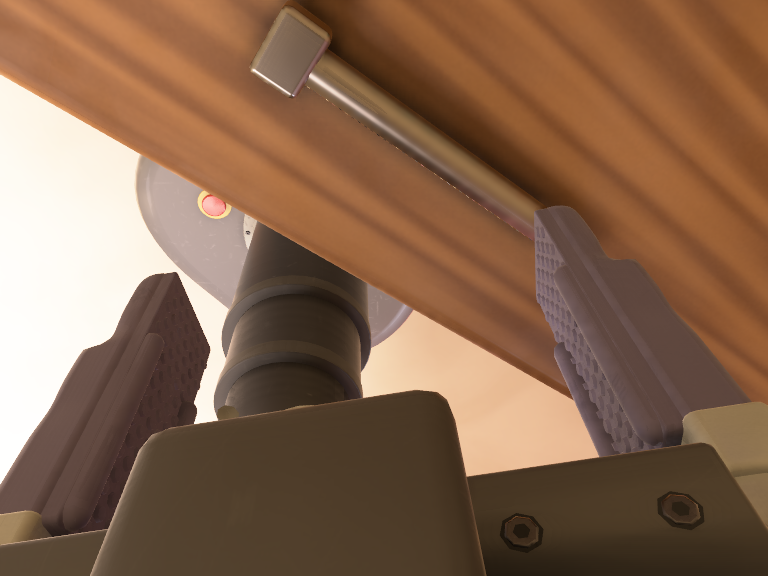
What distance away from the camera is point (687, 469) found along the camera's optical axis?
6.8 centimetres

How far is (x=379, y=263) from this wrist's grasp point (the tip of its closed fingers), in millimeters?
121

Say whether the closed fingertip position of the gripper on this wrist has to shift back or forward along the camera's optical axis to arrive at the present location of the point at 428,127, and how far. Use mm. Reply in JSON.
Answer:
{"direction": "forward", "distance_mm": 68}

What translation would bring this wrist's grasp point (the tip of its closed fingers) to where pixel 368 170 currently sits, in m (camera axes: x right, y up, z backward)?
(-0.001, 0.050, -0.094)

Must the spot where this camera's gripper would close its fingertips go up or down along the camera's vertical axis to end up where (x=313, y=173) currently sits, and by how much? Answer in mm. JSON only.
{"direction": "up", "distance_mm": 49}

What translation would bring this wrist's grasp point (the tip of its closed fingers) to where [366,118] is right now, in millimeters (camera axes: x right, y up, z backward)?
(-1, 64, -62)

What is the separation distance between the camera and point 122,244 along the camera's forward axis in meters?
1.138

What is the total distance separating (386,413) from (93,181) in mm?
1164

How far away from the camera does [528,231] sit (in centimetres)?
25.1

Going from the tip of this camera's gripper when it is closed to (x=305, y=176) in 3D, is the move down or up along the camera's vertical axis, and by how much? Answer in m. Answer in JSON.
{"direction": "up", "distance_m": 0.048}

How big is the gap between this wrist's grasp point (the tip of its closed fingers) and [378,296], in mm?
762

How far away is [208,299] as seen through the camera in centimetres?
122.0

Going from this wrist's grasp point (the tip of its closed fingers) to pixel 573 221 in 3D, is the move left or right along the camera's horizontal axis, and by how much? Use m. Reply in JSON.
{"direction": "right", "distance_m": 0.052}

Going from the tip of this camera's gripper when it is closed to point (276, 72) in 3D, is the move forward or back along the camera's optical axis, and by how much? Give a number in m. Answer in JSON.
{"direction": "forward", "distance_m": 0.049}

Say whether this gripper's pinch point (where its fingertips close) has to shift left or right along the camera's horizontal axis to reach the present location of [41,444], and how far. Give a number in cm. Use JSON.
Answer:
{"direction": "left", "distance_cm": 5.6}

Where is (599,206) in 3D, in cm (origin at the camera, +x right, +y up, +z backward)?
(10.0, 3.8, -26.7)

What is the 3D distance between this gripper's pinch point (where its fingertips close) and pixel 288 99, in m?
0.112

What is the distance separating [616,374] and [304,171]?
18.3cm

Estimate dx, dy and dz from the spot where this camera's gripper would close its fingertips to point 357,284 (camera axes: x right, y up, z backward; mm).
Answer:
(-24, 3, -499)

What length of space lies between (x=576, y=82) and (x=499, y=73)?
0.107 feet
